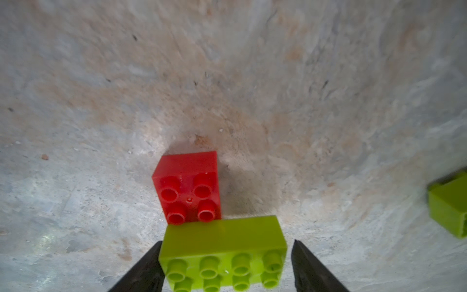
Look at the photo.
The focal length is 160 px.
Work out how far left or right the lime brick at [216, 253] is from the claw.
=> 0.2 in to the left
